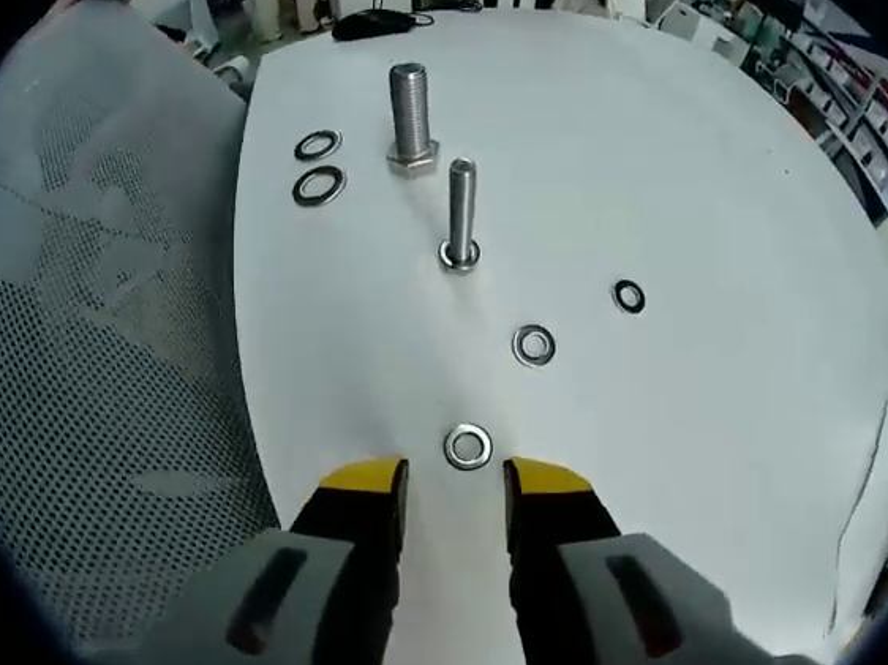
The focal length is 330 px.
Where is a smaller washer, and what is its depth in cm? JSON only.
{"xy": [327, 136], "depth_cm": 21.2}
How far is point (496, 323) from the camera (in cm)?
14.8
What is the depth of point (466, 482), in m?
0.12
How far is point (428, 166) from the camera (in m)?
0.19
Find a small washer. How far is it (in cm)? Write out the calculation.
Position in the image: (460, 462)
Opposite edges: (444, 447), (492, 447)
Size in pixels = 492 - 444 = 48 px
True size ≈ 1.9 cm
Depth = focal length · true size / size in pixels = 330 · 1.9 / 48 = 13.1 cm
